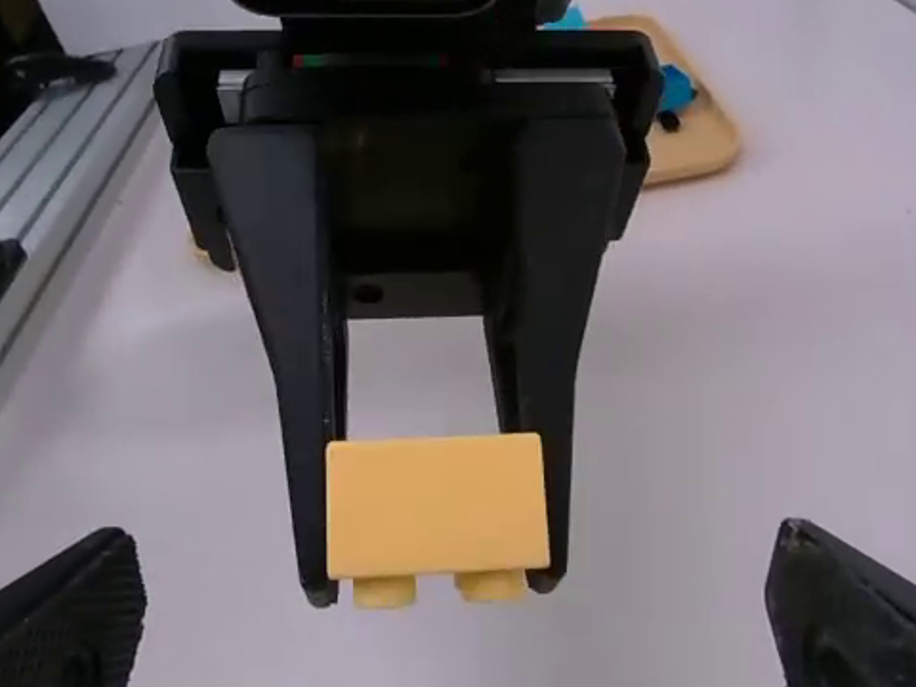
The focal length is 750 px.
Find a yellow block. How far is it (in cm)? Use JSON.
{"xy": [439, 504], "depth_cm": 10.9}
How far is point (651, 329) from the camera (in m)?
0.383
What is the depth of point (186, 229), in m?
0.555
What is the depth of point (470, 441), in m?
0.112
